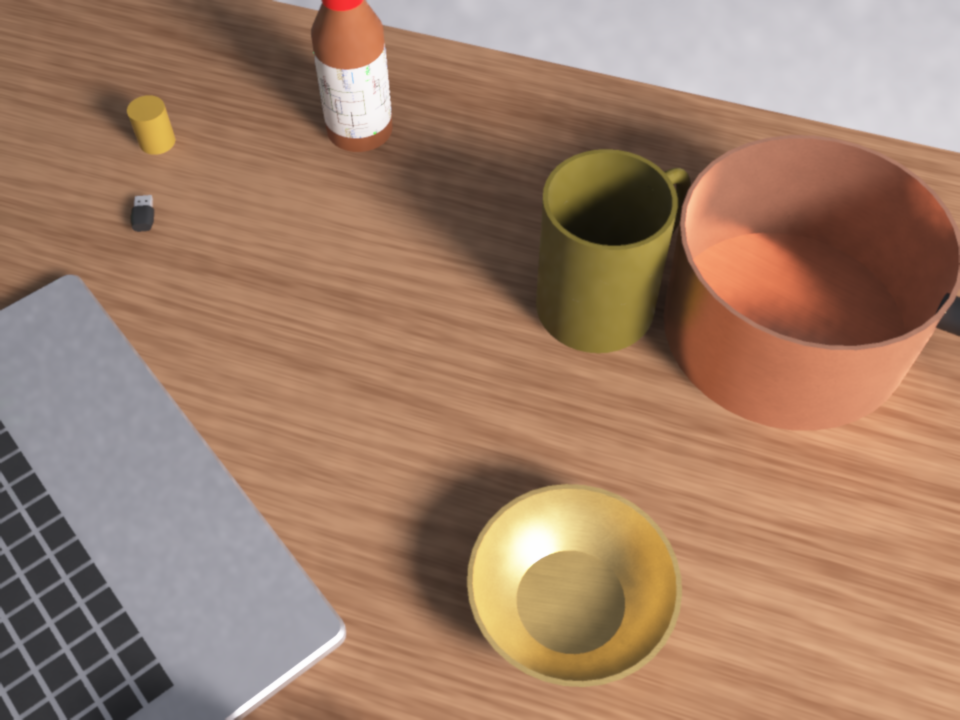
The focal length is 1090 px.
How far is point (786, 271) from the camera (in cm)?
76.3
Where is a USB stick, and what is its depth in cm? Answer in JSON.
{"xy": [142, 214], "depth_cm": 78.6}
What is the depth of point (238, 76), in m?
0.881
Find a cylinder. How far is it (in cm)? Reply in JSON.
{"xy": [151, 124], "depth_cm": 80.9}
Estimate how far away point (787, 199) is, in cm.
75.5
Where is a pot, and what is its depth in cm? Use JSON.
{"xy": [808, 279], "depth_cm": 75.9}
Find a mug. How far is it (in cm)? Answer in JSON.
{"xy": [602, 279], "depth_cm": 66.4}
